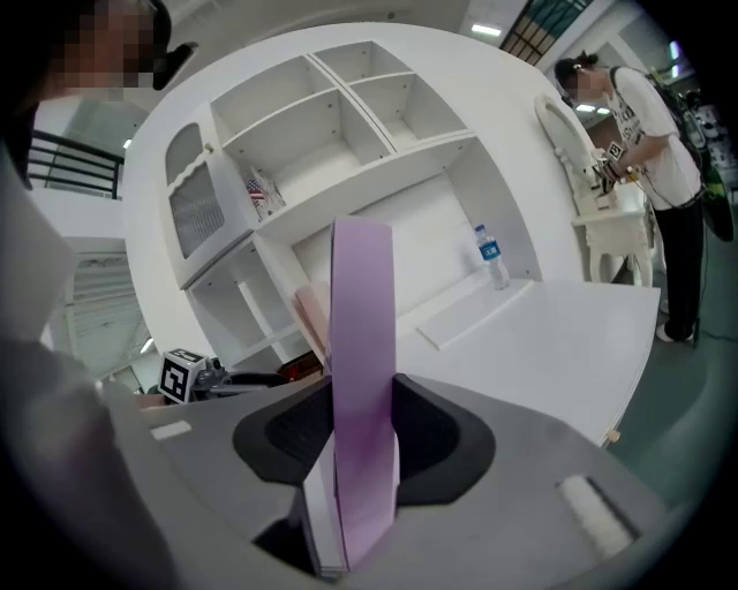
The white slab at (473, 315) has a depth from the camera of 49 cm.
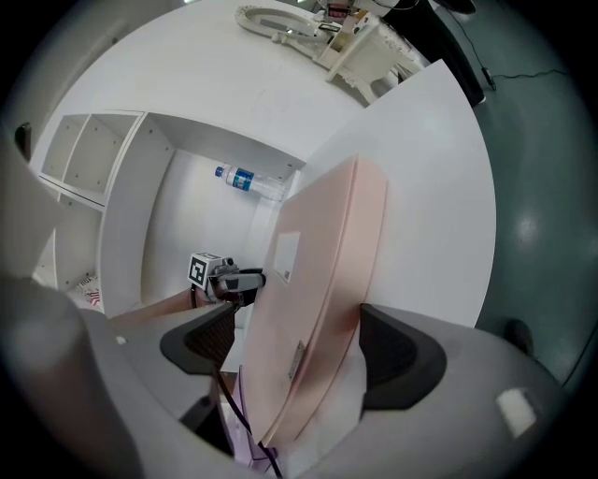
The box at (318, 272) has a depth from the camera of 9 cm.
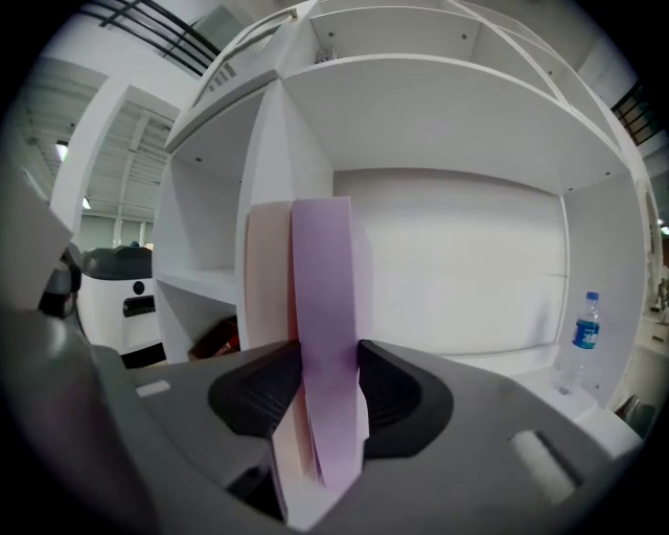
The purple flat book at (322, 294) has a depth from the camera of 10 cm.
